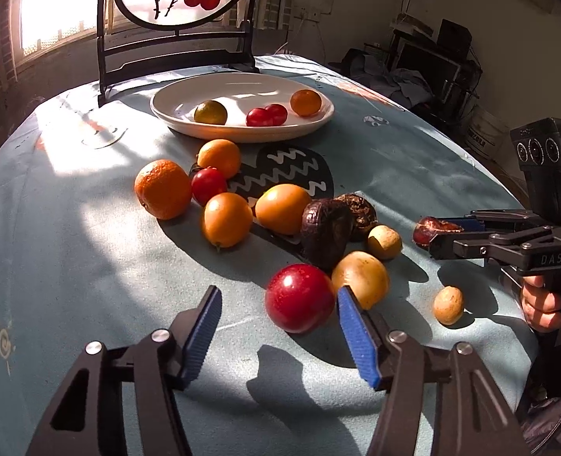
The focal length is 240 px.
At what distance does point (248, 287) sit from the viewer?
151 mm

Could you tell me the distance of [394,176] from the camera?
26.6 centimetres

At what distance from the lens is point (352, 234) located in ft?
0.597

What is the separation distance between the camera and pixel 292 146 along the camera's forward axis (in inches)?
10.63

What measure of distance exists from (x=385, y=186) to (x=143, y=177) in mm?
238

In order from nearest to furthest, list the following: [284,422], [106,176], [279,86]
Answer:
[284,422] < [106,176] < [279,86]

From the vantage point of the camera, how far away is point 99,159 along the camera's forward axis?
21.2cm

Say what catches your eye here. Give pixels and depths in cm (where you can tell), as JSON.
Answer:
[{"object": "white oval dish", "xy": [184, 124], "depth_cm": 21.5}, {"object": "green-yellow fruit", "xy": [210, 112], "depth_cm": 23.2}, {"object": "tomato", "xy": [208, 185], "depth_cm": 18.1}, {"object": "yellow fruit", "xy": [361, 279], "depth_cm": 12.8}, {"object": "orange", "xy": [306, 102], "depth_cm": 30.6}, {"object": "dark wooden stand", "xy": [177, 53]}]

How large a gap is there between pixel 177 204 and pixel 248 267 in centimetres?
6.9

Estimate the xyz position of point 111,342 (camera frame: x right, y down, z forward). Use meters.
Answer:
(-0.102, 0.069, 0.107)

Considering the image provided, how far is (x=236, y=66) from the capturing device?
0.526 meters

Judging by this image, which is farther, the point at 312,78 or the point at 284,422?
the point at 312,78

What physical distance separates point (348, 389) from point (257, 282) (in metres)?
0.088

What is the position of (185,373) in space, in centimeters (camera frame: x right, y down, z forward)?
(-3.0, 4.6, 6.3)

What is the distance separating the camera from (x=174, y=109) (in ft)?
0.960

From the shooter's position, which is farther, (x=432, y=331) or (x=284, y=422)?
(x=432, y=331)

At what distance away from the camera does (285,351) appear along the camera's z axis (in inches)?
4.96

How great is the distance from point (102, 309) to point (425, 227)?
230 mm
